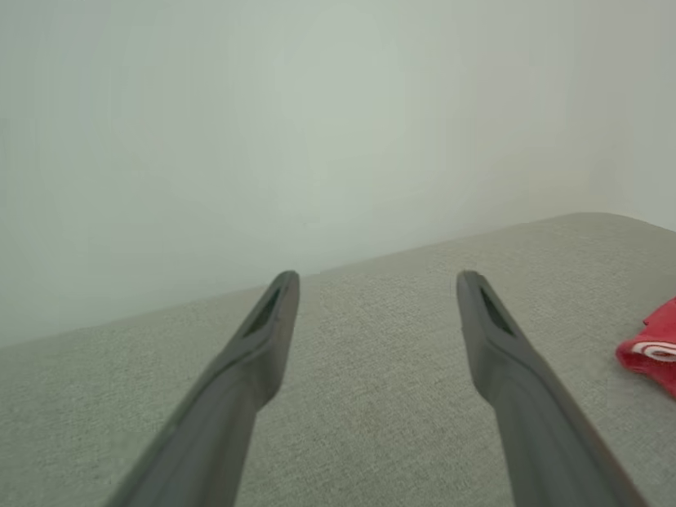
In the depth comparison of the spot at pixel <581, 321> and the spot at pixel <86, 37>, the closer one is the spot at pixel <581, 321>.
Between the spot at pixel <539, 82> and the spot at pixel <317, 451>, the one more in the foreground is the spot at pixel <317, 451>.
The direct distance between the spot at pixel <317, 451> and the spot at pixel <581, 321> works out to 22.2 centimetres.
